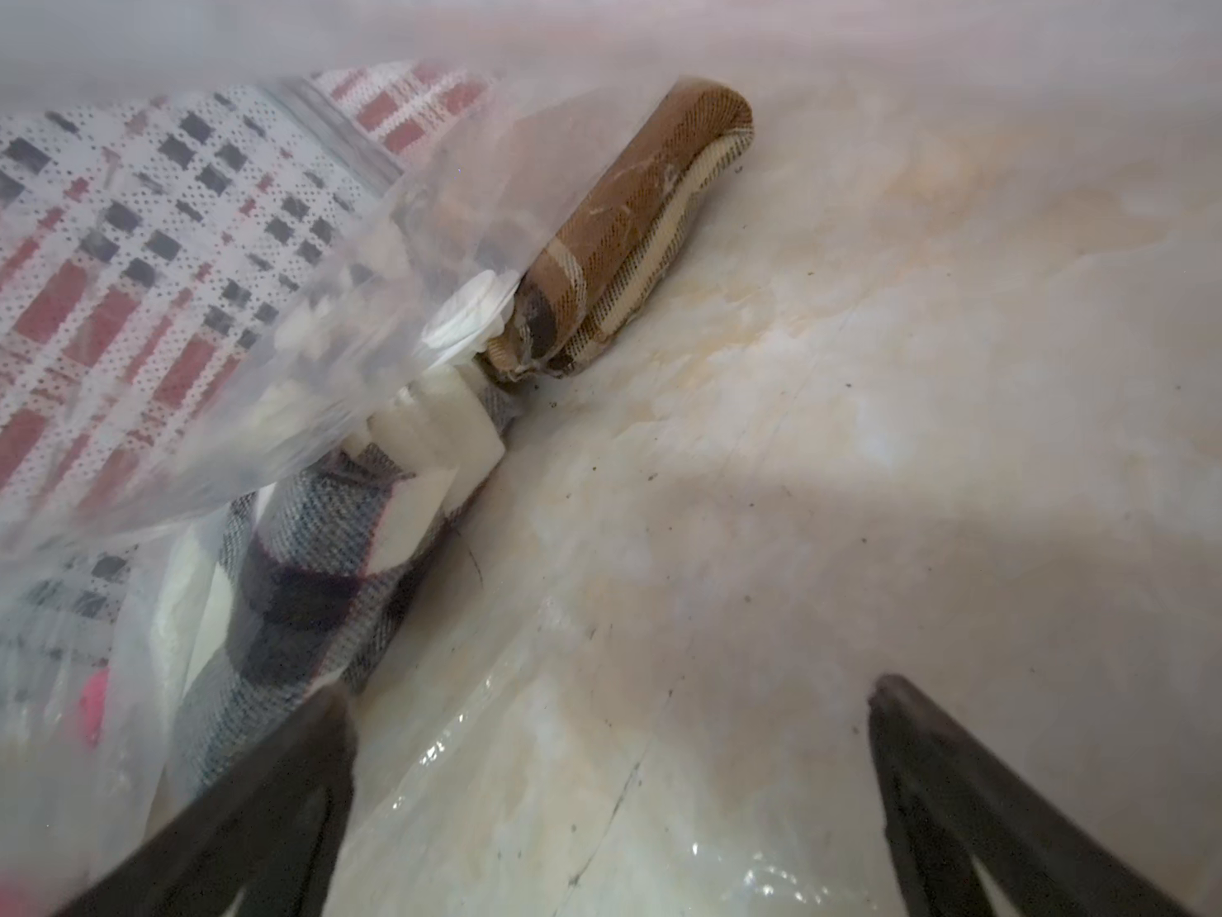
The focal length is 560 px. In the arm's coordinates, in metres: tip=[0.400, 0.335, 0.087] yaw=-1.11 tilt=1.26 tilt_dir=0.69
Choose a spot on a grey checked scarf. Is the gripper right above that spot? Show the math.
Grey checked scarf: pixel (313, 560)
Where the gripper would land: (772, 799)
Offset right in the picture ≈ -0.135 m
Offset up in the picture ≈ 0.072 m
Picture right, in the arm's axes = (cos(yaw), sin(yaw)) = (cos(-1.11), sin(-1.11)) = (0.445, -0.896)
Picture up, in the arm's axes = (-sin(yaw), cos(yaw)) = (0.896, 0.445)
Move = offset right * picture right + offset up * picture up = -0.135 * (0.445, -0.896) + 0.072 * (0.896, 0.445) = (0.004, 0.153) m
Target = tip + move = (0.400, 0.335) + (0.004, 0.153) = (0.404, 0.488) m
Distance to move = sqrt(0.004^2 + 0.153^2) = 0.153 m
Lined up (within 0.02 m)? 0.153 >= 0.02, so no
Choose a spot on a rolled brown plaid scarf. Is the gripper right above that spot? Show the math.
Rolled brown plaid scarf: pixel (637, 217)
Where the gripper would land: (772, 799)
Offset right in the picture ≈ -0.004 m
Offset up in the picture ≈ 0.197 m
Picture right, in the arm's axes = (cos(yaw), sin(yaw)) = (cos(-1.11), sin(-1.11)) = (0.445, -0.896)
Picture up, in the arm's axes = (-sin(yaw), cos(yaw)) = (0.896, 0.445)
Move = offset right * picture right + offset up * picture up = -0.004 * (0.445, -0.896) + 0.197 * (0.896, 0.445) = (0.175, 0.091) m
Target = tip + move = (0.400, 0.335) + (0.175, 0.091) = (0.575, 0.426) m
Distance to move = sqrt(0.175^2 + 0.091^2) = 0.197 m
Lined up (within 0.02 m)? 0.197 >= 0.02, so no
